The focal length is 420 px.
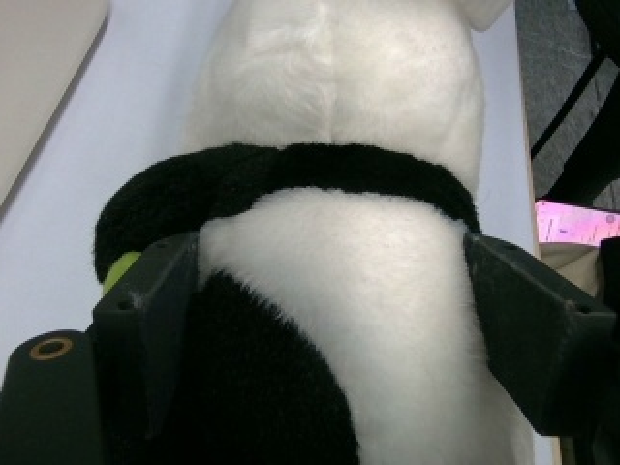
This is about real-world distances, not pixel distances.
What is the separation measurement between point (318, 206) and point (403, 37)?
6.9 cm

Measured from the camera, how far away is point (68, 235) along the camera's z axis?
232 mm

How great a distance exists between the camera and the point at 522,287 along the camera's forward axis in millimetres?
80

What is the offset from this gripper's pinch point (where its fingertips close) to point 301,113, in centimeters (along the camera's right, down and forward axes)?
(-0.8, -4.4, 1.6)

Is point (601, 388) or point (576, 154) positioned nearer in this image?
point (601, 388)

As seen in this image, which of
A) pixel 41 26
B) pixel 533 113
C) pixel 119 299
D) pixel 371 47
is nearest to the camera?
pixel 119 299

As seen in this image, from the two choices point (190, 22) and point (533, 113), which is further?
point (533, 113)

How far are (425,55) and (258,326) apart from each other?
0.101m

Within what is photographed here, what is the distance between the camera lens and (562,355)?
2.73 inches

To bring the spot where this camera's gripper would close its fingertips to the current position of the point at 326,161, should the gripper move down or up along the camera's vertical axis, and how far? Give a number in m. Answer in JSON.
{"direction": "up", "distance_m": 0.027}

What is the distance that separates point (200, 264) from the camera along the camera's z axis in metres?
0.095

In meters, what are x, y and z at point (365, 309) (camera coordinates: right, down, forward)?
(0.011, 0.015, 0.083)

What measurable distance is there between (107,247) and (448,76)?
11.2 centimetres

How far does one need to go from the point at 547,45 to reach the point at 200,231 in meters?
1.338

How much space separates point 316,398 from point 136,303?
37 mm

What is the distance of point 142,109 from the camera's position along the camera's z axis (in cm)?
26.0

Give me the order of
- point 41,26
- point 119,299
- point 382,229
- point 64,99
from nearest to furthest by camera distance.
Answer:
point 119,299 < point 382,229 < point 41,26 < point 64,99

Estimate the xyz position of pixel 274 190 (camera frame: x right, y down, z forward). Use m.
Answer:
(-0.008, -0.009, 0.095)

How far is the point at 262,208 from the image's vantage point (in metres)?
0.095

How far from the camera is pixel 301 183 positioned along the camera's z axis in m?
0.109

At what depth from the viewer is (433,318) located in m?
0.086

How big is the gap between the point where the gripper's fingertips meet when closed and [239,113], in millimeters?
60

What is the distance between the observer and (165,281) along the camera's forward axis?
7.6 centimetres

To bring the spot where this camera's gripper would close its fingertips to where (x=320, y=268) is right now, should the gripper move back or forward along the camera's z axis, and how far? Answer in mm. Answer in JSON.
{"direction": "back", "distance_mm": 28}

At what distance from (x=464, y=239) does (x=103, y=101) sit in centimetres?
24.8

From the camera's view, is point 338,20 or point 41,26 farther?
point 41,26

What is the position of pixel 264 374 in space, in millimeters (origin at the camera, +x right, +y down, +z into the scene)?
(-9, 28, 81)
